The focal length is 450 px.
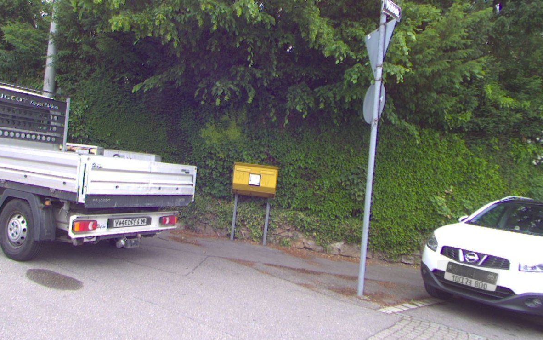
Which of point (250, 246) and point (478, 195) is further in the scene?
point (478, 195)

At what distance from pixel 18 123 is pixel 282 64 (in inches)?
183

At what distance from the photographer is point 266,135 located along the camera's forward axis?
8946 mm

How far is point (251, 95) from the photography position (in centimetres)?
864

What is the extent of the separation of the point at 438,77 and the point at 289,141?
2.80 m

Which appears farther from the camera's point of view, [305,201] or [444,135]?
[444,135]

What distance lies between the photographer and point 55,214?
5.26 m

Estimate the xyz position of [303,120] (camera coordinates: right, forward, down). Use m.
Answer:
(0.61, 9.15, -0.95)

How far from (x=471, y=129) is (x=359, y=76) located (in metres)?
3.45

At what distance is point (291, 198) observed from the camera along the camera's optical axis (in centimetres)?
912

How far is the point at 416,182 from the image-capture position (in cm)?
937

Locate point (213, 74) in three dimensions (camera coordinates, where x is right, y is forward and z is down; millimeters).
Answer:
(-1062, 8113, -1659)

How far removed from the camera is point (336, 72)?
29.0 feet

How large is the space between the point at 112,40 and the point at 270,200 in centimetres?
417

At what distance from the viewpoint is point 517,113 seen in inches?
385

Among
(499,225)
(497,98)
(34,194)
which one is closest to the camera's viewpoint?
(34,194)

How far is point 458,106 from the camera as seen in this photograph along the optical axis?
30.0ft

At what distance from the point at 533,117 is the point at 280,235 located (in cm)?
558

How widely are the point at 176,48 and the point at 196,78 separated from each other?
151 cm

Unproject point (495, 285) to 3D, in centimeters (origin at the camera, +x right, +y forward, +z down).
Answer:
(264, 585, 132)

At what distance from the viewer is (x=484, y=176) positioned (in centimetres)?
981

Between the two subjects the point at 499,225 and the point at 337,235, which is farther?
the point at 337,235

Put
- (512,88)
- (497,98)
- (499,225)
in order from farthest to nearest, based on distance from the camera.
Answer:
(512,88)
(497,98)
(499,225)
